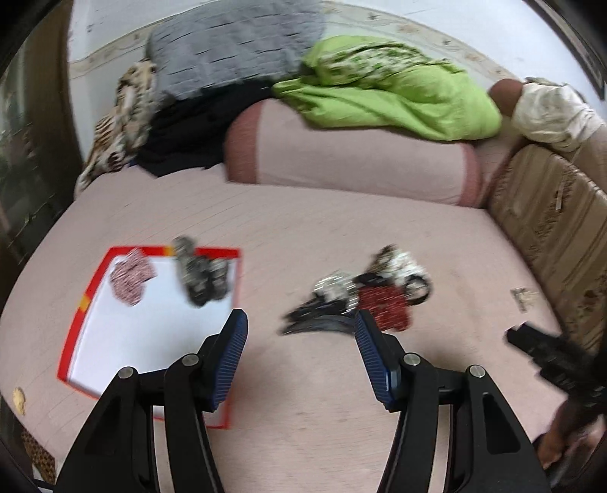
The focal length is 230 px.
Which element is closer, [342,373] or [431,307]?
[342,373]

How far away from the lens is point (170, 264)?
1.155ft

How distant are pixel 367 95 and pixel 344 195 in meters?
0.287

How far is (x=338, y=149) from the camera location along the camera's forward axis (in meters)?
0.555

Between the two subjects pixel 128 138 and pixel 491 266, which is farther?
pixel 128 138

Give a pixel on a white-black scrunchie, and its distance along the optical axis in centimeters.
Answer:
(398,266), 36.2 centimeters

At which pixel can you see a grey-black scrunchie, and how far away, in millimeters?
(201, 275), 280 millimeters

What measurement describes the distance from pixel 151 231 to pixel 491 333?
691 mm

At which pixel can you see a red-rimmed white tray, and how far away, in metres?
(152, 334), 0.258 metres

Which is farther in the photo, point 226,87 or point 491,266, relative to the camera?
point 226,87

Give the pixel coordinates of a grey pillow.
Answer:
(235,49)

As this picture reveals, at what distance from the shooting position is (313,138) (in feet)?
1.788

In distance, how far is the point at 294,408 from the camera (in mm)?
225

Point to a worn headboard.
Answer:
(550, 228)

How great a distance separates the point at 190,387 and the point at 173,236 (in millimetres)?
416

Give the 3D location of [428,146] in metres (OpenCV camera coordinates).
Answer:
(0.368, -0.314, 0.555)

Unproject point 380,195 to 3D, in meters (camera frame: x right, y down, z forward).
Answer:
(0.224, -0.168, 0.624)

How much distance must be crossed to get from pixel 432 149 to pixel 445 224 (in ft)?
0.751

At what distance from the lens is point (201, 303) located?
11.59 inches

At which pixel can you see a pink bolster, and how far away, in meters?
[353,159], 0.567 meters

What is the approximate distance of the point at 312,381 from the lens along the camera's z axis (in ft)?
0.829

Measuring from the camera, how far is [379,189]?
61.4 centimetres

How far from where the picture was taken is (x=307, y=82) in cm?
53.9
